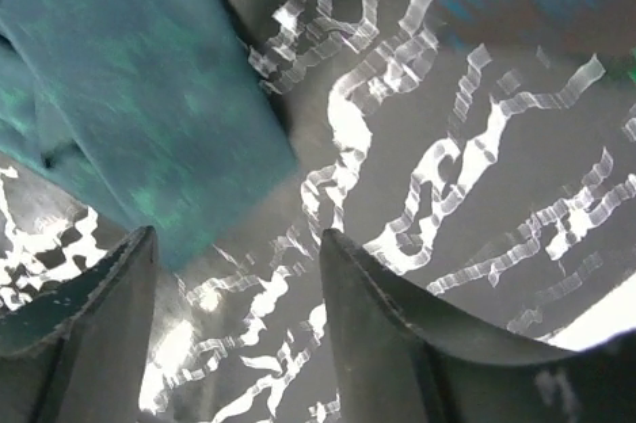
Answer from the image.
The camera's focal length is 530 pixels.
Advance the TCP 110 mm along its approach direction: would it remain short of the fabric at pixel (105, 73)? (yes/no)
Answer:
No
Please report the left/right offset of the fabric at pixel (105, 73) from the gripper.
Answer:
Laterally, the fabric at pixel (105, 73) lies away from the gripper tips by 53 mm to the left.
